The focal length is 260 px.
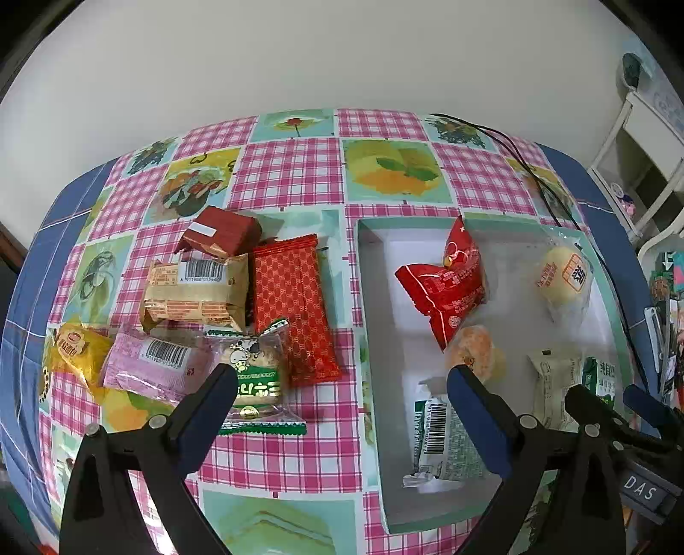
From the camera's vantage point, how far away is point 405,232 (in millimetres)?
218

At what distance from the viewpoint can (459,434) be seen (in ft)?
0.45

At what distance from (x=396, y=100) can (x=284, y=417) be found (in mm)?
438

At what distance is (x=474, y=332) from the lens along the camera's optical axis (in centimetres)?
16.1

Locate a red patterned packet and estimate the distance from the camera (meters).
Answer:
(295, 308), 0.192 meters

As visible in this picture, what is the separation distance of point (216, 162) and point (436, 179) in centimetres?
27.1

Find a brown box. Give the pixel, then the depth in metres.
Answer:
[222, 230], 0.207 metres

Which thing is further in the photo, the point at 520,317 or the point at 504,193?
the point at 504,193

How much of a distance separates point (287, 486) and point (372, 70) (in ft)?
1.60

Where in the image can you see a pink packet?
[149, 363]

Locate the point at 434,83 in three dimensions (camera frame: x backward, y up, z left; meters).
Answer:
(-0.292, 0.327, -0.146)

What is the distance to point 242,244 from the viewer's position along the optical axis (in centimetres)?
20.5

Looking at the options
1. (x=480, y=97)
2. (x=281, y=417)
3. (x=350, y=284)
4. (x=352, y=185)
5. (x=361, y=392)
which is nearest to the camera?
(x=281, y=417)

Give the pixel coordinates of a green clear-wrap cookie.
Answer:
[256,376]

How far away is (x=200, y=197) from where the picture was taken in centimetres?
25.6

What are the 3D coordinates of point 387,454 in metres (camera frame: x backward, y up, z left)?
(-0.155, -0.110, -0.032)

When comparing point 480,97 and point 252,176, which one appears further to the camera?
point 480,97

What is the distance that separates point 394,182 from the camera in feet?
0.86

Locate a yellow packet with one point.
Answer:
[79, 348]

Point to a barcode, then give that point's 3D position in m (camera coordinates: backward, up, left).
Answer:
(203,270), at (-0.177, 0.017, 0.102)

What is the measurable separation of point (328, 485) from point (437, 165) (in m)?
0.34

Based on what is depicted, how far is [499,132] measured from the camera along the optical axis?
0.972 feet

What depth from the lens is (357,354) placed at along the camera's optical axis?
18.9cm
